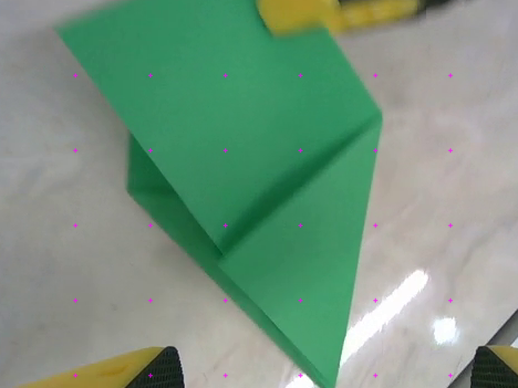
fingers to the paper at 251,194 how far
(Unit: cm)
The fingertips are 10.3 centimetres from the paper at 251,194.
